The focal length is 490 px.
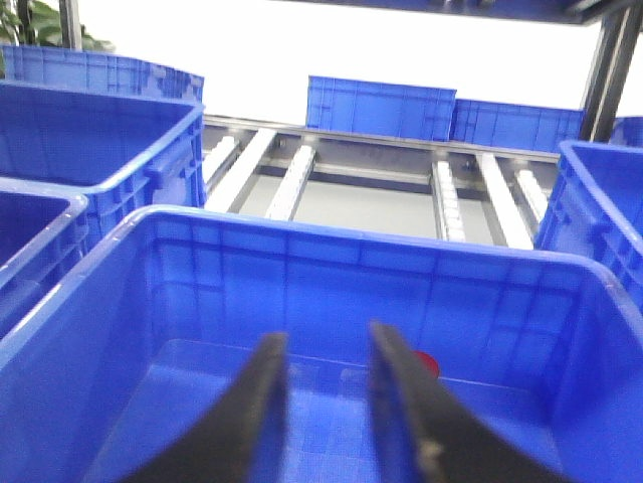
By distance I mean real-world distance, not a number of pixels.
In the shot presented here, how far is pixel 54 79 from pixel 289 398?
173.5 centimetres

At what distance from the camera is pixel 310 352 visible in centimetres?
52.8

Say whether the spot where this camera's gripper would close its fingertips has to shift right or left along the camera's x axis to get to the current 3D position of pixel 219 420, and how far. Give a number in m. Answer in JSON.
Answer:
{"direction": "left", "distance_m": 0.018}

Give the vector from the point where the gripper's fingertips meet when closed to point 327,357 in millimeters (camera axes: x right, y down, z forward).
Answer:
(6, 104, 412)

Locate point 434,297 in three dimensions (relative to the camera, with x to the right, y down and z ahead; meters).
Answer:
(0.110, 0.064, 0.471)

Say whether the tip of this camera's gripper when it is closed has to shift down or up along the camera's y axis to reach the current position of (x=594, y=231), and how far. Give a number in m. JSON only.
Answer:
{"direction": "up", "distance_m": 0.030}

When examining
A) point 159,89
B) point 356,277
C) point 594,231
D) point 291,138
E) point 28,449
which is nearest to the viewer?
point 28,449

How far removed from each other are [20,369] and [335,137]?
0.886 m

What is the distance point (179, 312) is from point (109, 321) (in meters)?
0.113

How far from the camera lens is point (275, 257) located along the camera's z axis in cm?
47.4

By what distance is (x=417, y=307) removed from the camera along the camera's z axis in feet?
1.572

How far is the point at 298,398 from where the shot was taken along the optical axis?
490 millimetres

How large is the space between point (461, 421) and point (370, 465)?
0.403 m

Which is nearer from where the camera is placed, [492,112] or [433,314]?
[433,314]

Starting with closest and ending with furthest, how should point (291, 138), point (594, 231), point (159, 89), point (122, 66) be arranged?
point (594, 231), point (291, 138), point (122, 66), point (159, 89)

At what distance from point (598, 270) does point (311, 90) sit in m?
1.146

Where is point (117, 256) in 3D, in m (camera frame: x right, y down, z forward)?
(-0.170, 0.022, 0.420)

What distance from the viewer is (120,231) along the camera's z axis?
43.4 centimetres

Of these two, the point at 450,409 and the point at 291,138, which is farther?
the point at 291,138

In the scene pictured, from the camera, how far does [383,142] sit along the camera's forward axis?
1.109 metres

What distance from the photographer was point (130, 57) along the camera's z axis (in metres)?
1.489

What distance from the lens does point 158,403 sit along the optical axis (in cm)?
47.3

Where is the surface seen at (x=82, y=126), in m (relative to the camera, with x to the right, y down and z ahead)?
(-0.377, -0.166, 0.798)

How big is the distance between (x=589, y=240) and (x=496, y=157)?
1.798 ft

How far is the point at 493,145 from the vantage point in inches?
69.39

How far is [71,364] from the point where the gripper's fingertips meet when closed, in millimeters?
319
